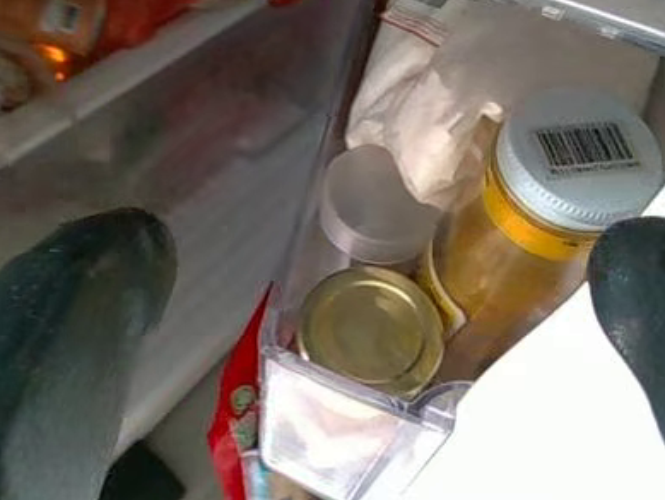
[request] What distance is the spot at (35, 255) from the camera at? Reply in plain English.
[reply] Seen from the camera, the spot at (35, 255) lies at a depth of 7.7 cm.
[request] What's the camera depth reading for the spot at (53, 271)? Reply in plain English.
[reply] Measured from the camera, the spot at (53, 271) is 7.1 cm away.
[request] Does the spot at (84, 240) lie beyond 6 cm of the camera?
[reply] yes
